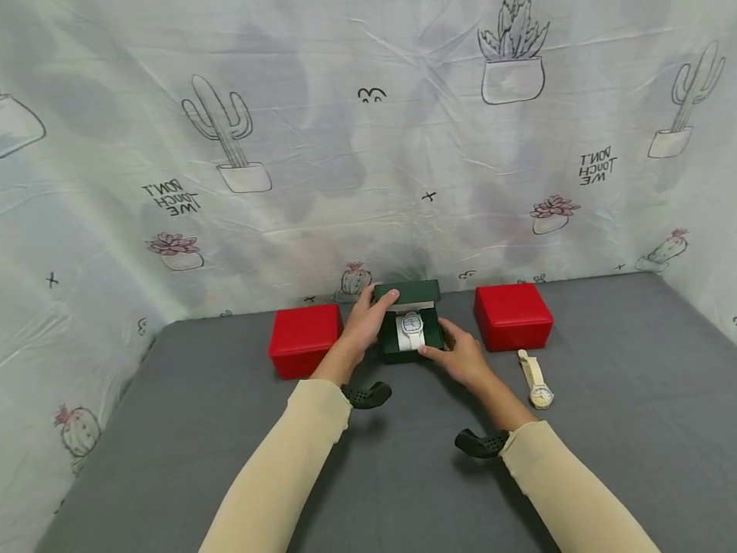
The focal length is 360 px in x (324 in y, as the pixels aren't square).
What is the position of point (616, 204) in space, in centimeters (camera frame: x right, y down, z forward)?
(41.8, -13.5, 56.0)

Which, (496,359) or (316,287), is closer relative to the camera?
(496,359)

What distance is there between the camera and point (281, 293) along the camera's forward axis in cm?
70.4

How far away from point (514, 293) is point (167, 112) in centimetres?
56.3

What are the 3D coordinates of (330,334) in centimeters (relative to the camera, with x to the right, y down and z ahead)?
(-5.9, 10.2, 58.2)

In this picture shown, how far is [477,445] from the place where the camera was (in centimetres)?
40.7

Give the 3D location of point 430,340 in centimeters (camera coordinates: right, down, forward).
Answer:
(10.4, 11.9, 58.9)

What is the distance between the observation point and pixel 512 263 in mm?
666

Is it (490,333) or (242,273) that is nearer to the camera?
(490,333)

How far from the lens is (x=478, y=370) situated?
0.476 metres

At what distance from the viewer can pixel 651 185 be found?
538 millimetres

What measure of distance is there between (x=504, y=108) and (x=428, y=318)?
0.379 m

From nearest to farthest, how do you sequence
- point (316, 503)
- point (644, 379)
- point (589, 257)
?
point (316, 503) < point (644, 379) < point (589, 257)

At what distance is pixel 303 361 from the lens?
570 millimetres

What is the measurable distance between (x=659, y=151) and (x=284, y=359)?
2.178 ft

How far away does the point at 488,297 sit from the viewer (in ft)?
1.951

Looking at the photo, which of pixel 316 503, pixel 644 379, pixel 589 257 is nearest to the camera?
pixel 316 503

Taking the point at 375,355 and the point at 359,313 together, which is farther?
the point at 375,355

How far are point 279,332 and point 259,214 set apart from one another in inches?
8.02

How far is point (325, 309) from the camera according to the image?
62.0 cm

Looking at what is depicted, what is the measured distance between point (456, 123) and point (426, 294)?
275mm

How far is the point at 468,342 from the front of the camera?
52.2 cm

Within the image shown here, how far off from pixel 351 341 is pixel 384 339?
0.407ft
